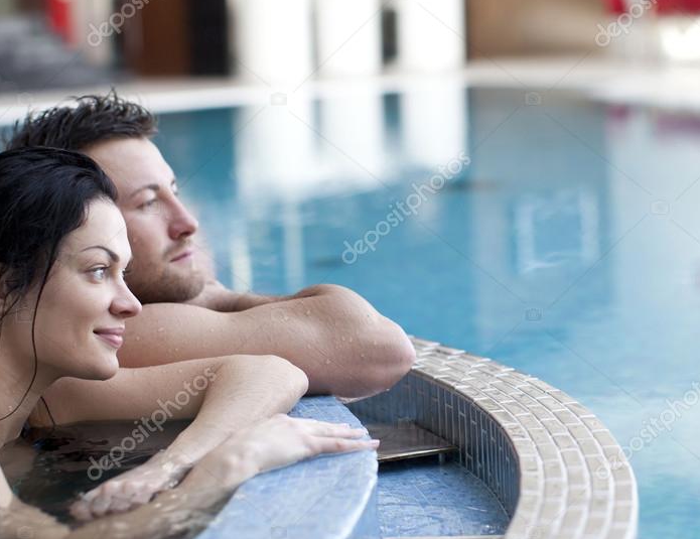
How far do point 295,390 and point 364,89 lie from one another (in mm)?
11050

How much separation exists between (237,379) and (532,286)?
8.55 feet

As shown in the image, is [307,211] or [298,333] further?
[307,211]

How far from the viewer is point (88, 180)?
1.89 metres

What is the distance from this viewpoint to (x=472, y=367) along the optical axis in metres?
2.53

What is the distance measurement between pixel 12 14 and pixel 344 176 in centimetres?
1002

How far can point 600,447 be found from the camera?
1.99 metres

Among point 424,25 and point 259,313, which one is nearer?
point 259,313

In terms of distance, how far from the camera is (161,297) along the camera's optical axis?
8.04 feet

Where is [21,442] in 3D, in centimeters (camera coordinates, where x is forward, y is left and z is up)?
(207, 51, -27)

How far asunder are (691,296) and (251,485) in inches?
112

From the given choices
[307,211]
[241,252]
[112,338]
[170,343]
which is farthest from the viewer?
[307,211]

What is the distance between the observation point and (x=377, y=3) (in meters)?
15.0

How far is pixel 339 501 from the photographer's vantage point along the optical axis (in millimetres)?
1706

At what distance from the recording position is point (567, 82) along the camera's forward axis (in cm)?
1314

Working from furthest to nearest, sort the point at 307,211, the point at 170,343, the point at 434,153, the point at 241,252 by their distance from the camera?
the point at 434,153 → the point at 307,211 → the point at 241,252 → the point at 170,343

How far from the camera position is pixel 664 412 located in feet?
10.1

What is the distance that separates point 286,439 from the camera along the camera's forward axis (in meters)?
1.83

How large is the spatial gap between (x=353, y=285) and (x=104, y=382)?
8.28 feet

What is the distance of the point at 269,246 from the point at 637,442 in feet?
8.99

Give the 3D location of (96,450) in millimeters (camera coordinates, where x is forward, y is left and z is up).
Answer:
(2096, 401, -286)

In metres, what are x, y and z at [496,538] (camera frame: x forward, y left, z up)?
(1.84, -0.20, -0.37)
